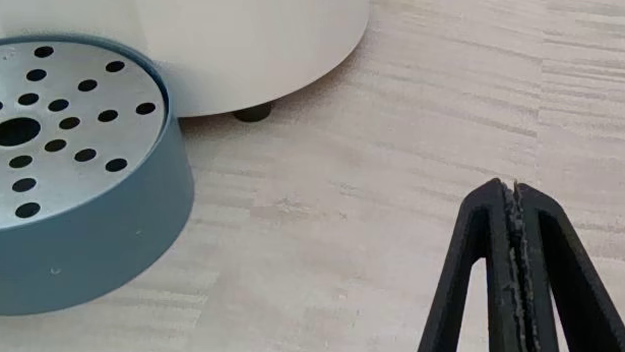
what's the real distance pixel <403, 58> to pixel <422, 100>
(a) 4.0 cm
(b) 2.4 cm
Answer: (a) 4.0 cm
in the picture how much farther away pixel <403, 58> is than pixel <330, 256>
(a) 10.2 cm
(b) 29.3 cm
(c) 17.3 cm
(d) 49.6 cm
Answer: (a) 10.2 cm
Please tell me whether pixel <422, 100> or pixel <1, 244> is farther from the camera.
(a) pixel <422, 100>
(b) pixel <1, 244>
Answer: (a) pixel <422, 100>
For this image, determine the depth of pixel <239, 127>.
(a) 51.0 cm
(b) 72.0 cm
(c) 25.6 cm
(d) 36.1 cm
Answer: (d) 36.1 cm
